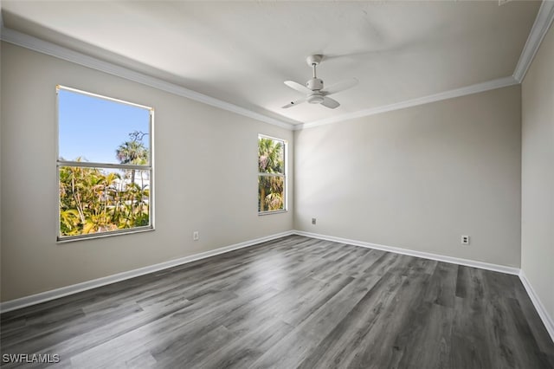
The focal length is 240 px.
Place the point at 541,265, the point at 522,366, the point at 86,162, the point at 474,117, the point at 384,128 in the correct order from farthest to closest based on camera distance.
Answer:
the point at 384,128
the point at 474,117
the point at 86,162
the point at 541,265
the point at 522,366

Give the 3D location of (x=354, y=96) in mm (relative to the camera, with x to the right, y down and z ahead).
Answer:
(1266, -1436, 3859)

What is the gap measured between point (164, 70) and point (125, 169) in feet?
4.52

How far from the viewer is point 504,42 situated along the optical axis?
2418 mm

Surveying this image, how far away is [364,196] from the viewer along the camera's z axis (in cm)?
461

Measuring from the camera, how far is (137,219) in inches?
126

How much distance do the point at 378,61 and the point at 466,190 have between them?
2397mm

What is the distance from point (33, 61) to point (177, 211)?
7.38 ft

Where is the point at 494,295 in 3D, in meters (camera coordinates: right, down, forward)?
(2.38, 1.22, 2.59)

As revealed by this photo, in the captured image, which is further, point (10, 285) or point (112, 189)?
point (112, 189)

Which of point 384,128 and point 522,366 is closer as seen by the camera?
point 522,366

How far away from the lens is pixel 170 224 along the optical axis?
3.46 metres

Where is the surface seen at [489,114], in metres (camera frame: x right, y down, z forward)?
(3.07, -1.01, 3.42)

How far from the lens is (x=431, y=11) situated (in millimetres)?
1999

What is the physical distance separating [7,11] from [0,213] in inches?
69.7

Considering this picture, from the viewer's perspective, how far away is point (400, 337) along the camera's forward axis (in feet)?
6.18

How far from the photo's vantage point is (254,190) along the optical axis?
4.80m

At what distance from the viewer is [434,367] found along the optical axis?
1571 mm

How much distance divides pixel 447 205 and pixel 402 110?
1.78m

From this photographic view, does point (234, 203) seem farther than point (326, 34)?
Yes

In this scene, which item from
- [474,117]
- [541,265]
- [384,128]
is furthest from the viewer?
[384,128]

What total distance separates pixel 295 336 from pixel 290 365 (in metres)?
0.30

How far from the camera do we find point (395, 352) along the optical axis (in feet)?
5.61
